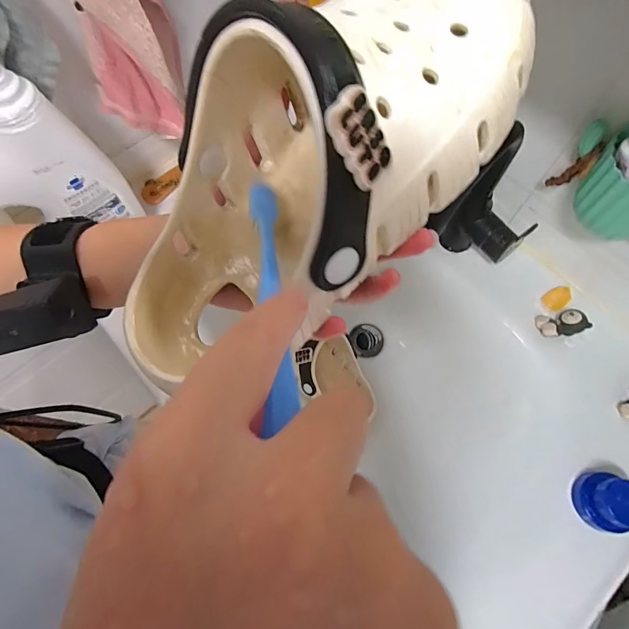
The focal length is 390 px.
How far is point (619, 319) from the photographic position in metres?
0.51

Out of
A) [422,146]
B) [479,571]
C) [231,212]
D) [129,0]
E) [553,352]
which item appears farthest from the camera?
[553,352]

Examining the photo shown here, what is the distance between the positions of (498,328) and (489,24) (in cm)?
48.5

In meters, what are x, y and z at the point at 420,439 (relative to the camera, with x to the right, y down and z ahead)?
(0.164, 0.193, 0.603)

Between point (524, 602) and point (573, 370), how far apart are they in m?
0.29

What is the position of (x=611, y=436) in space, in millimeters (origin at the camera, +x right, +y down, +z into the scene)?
(372, 153, 490)

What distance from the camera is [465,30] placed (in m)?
0.16

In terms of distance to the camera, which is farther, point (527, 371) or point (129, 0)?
point (527, 371)

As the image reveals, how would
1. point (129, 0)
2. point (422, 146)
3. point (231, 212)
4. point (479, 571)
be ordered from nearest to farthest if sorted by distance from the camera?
point (422, 146)
point (231, 212)
point (129, 0)
point (479, 571)

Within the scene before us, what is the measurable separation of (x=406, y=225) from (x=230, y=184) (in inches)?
3.67

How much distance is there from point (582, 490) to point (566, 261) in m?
0.29

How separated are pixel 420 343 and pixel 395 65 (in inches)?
20.05

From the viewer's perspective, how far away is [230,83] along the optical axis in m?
0.17

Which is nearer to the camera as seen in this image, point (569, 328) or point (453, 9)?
point (453, 9)

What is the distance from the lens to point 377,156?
0.432ft

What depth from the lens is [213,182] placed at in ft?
0.64

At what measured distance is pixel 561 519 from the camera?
18.85 inches

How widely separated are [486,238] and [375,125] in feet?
1.41

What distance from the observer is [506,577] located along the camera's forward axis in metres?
0.47

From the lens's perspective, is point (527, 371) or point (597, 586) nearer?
point (597, 586)

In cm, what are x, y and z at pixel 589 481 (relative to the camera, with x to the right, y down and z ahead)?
(31.4, 19.0, 44.7)

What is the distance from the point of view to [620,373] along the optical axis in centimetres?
50.3

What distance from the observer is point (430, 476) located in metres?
0.58
